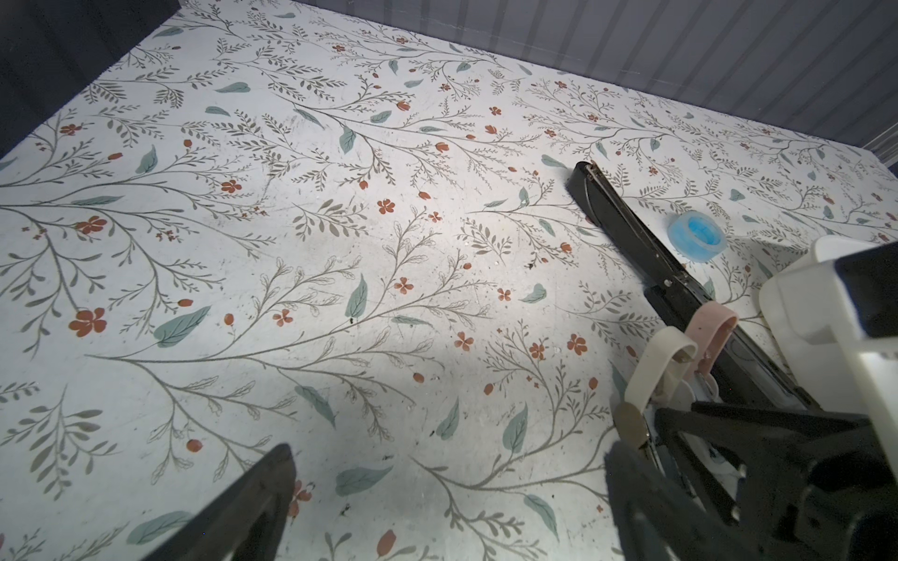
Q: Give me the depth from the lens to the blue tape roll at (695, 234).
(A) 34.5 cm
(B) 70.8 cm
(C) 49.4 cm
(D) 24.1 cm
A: A
